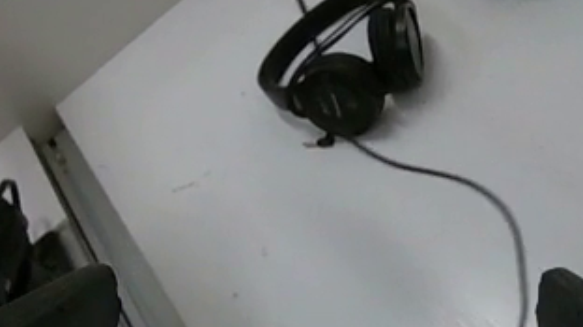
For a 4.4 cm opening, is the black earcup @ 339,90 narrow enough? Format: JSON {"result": false}
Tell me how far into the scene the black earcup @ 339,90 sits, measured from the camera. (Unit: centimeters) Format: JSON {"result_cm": 57.1}
